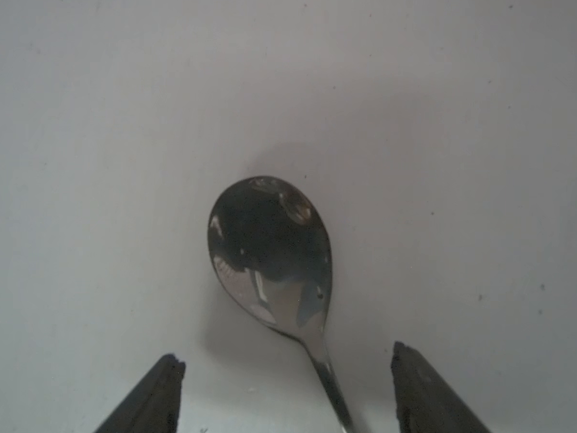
**How far is the fingertip position from the silver spoon?**
It measures 0.034 m.

